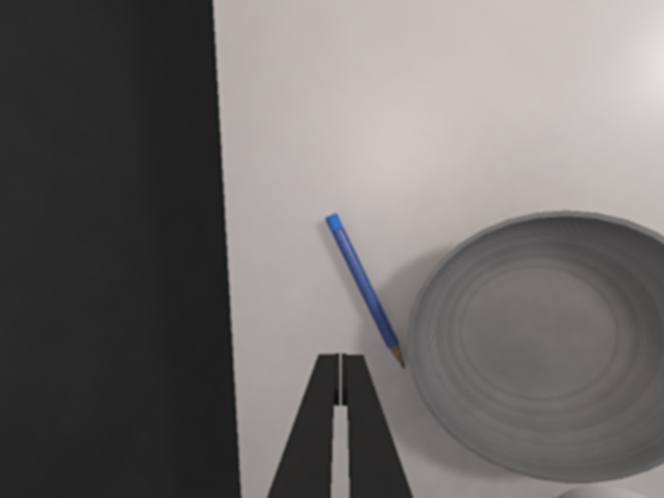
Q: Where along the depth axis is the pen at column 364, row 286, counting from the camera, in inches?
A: 9.2 in.
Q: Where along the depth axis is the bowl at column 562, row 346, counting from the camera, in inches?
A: 8.2 in.
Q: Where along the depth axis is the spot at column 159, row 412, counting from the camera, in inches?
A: 21.6 in.
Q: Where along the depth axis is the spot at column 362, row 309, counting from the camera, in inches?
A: 9.8 in.
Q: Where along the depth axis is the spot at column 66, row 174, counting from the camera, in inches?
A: 15.7 in.
